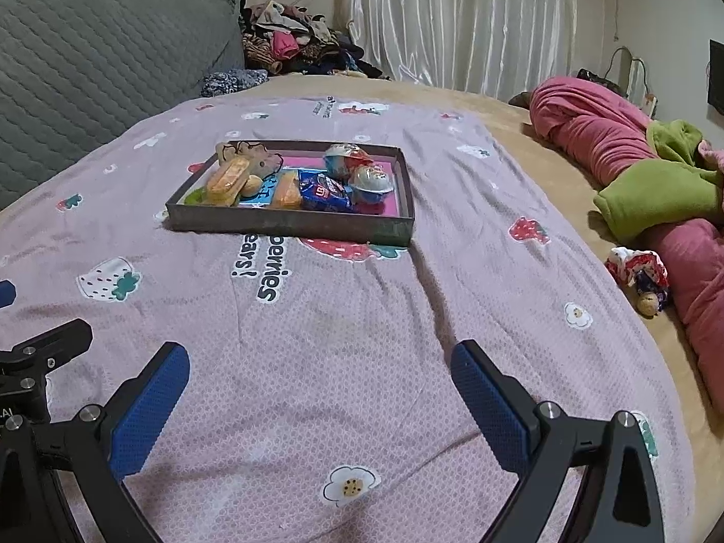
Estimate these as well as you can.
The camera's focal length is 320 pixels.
<question>teleop here, will the blue snack packet at (320, 193) fit between the pads at 4 inches open?</question>
<answer>yes</answer>
<question>i need the depth for the blue snack packet at (320, 193)</question>
<answer>~14.3 inches</answer>
